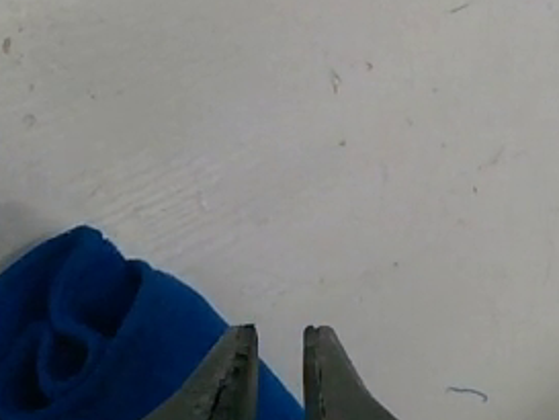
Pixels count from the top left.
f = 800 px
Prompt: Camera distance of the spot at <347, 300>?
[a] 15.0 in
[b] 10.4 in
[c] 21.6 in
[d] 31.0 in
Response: [b]

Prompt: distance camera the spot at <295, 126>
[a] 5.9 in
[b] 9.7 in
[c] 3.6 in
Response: [b]

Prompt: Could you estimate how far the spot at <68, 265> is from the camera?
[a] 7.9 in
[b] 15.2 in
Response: [a]

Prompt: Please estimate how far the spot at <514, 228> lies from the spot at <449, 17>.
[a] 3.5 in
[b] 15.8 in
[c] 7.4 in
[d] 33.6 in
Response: [a]

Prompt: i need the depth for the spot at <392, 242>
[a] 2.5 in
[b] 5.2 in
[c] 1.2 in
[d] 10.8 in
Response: [d]

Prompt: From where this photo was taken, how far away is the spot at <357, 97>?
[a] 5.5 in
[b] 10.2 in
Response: [b]

